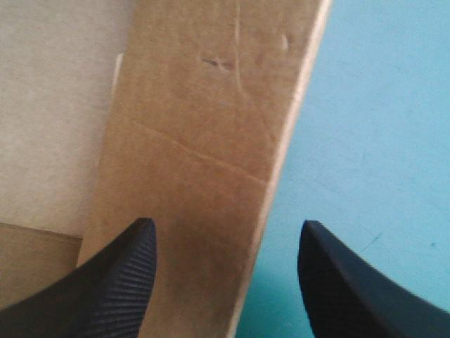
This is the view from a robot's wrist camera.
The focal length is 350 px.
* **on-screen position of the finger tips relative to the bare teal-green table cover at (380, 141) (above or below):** below
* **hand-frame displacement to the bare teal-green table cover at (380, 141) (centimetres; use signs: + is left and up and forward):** [-9.4, +0.4, +10.0]
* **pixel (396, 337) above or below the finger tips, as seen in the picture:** below
